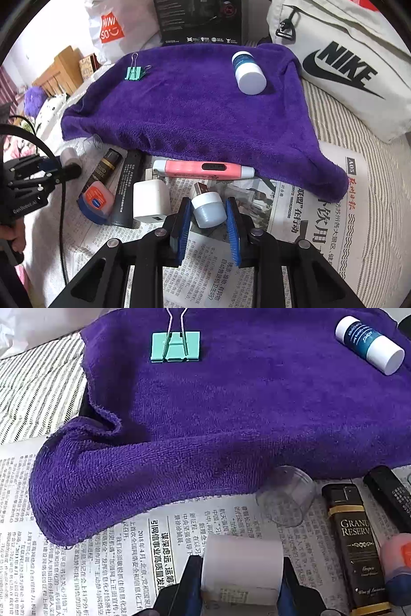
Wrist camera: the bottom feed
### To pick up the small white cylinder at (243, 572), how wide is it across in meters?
Approximately 0.030 m.

